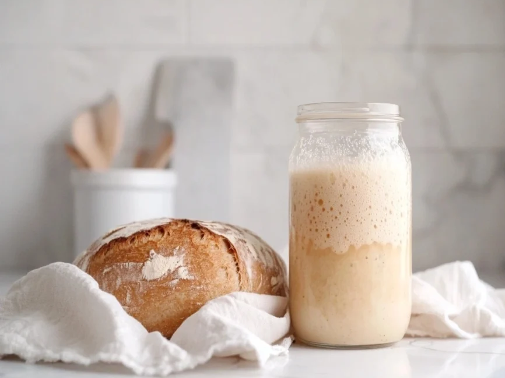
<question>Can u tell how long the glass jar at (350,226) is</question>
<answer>approx. 18.0 centimeters</answer>
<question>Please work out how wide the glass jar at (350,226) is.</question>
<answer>approx. 8.9 centimeters</answer>
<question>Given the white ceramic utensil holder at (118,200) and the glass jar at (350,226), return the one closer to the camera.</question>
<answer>the glass jar</answer>
